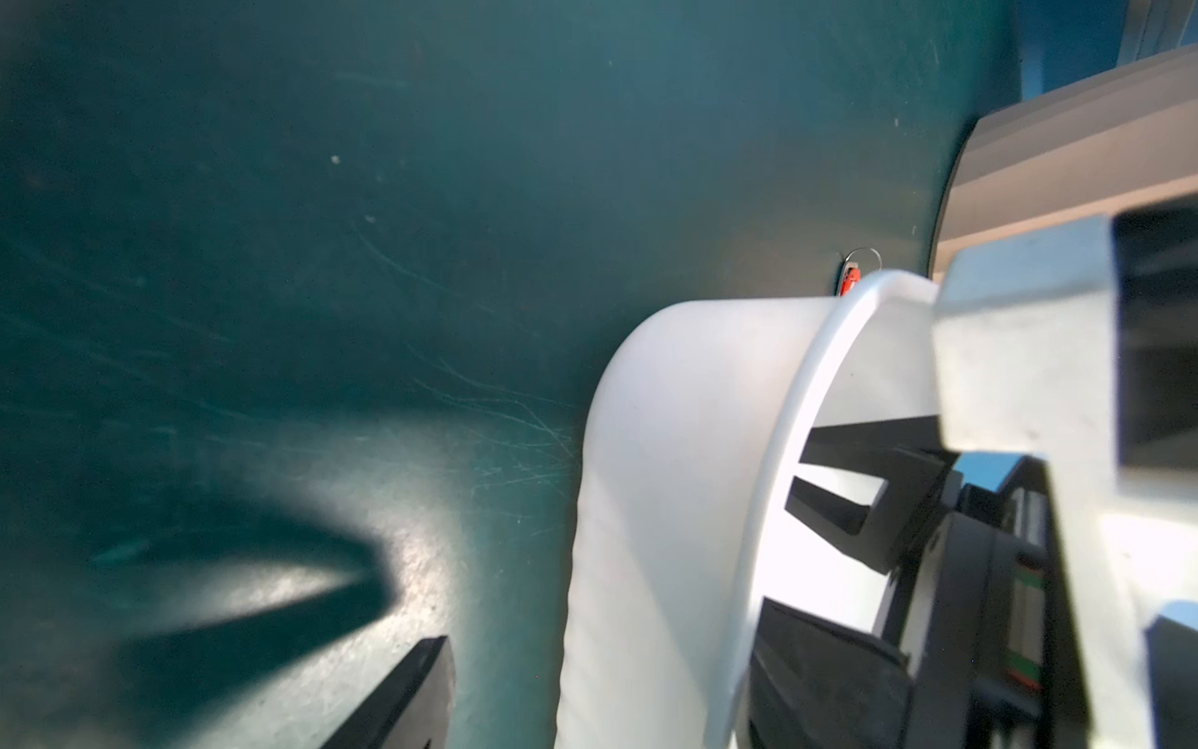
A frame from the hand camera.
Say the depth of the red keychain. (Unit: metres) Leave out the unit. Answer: 0.228
